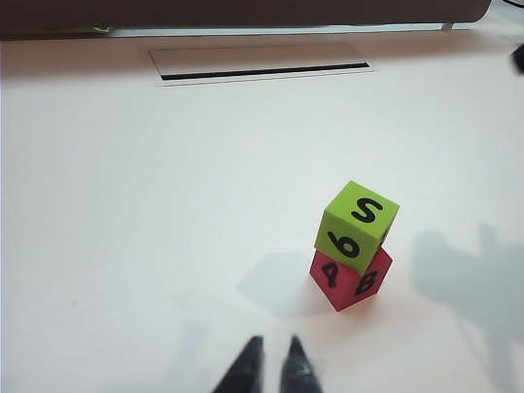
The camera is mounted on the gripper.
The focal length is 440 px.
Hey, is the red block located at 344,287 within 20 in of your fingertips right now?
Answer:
yes
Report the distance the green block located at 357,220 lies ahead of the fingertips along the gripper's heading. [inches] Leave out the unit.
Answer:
9.3
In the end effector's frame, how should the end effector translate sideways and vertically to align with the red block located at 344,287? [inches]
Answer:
1.2 to the right, 7.7 down
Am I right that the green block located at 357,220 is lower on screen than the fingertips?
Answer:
no
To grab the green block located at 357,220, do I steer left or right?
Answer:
right
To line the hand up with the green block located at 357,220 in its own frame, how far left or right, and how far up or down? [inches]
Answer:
1.5 to the right, 5.0 down
